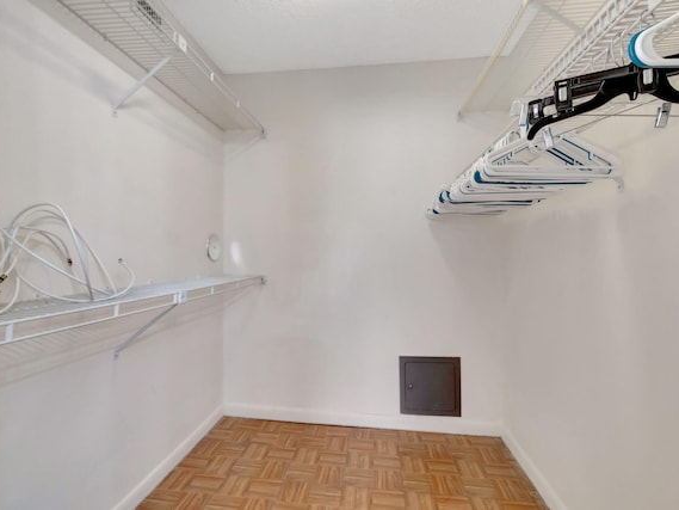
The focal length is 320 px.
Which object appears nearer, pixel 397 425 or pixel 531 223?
pixel 531 223

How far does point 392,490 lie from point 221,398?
1.47m

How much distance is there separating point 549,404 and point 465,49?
7.68 feet

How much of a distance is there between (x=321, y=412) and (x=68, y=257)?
6.43 feet

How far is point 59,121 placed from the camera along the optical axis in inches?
49.7

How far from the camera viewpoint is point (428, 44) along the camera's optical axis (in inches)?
88.8

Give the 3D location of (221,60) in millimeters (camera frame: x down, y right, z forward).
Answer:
(-1468, -893, 2438)

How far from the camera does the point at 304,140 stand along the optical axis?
8.36ft

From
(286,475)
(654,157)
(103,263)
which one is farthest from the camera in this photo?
(286,475)

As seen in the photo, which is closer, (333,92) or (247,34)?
(247,34)

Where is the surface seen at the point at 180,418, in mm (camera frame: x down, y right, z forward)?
(1048, -1019, 2070)

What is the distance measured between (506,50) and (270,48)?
1.57m

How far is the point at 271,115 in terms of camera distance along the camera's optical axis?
8.49 ft

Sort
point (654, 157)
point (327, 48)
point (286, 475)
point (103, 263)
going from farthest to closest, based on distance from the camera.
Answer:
1. point (327, 48)
2. point (286, 475)
3. point (103, 263)
4. point (654, 157)

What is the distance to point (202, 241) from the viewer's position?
2305 millimetres

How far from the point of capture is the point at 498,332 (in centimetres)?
240

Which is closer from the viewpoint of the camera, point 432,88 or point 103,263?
point 103,263

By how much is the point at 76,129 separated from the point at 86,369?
101 centimetres

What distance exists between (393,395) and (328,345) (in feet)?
2.01

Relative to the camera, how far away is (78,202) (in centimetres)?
134

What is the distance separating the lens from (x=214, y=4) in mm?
1875

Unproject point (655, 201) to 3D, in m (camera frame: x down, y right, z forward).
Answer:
(-0.18, 1.06, 1.09)

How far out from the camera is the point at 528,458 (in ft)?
6.43
